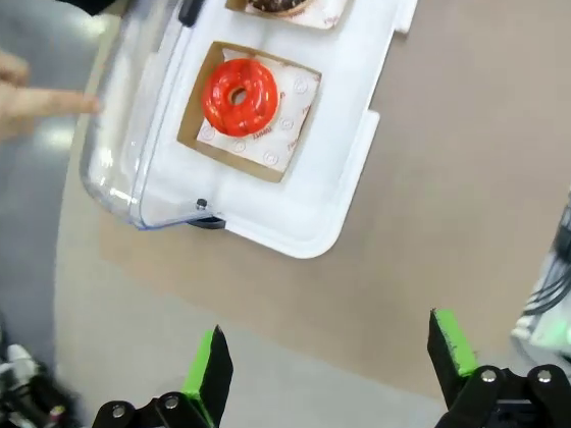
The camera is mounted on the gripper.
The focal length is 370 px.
- What distance separates the spot at pixel (62, 81) from the camera, in centimeters? A rough figure will do.
- 158 centimeters
- Distance of the spot at pixel (16, 400) from the lens, in centimeters? A rough figure will do.
- 171 centimeters
- Measure the spot at pixel (372, 349) to the red donut at (241, 97), straight line. (Unit: centimeters) A rough figure will do.
- 35 centimeters
- the spot at pixel (153, 88) vs the red donut at (241, 97), which is further away
- the red donut at (241, 97)
- Calculate the distance from the spot at pixel (329, 421) to the spot at pixel (153, 88). (Unit: centimeters) A rough figure will do.
- 127 centimeters
- Please tell me the depth of the spot at pixel (372, 349) as seen from the camera. (Unit: centimeters) A rough figure will do.
- 44 centimeters
